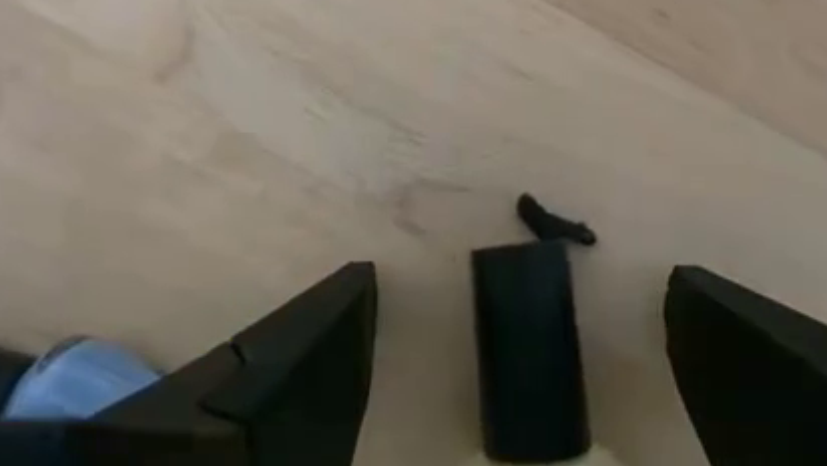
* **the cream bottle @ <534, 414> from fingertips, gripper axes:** right: 0.1 centimeters, then down: 0.8 centimeters, then back: 2.2 centimeters
